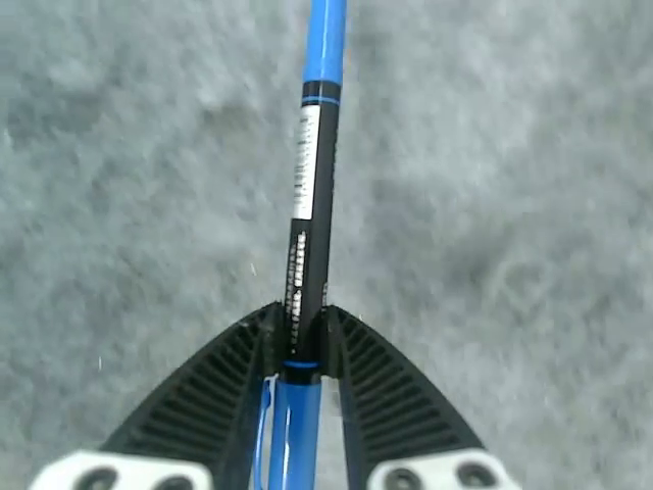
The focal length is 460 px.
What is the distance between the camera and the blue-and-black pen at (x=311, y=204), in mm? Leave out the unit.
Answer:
125
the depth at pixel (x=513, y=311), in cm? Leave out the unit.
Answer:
17.0
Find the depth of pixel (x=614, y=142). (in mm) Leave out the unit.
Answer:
151
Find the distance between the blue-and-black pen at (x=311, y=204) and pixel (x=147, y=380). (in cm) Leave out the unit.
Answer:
10.5
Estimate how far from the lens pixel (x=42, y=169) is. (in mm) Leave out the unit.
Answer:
152
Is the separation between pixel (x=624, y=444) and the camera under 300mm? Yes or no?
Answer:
yes
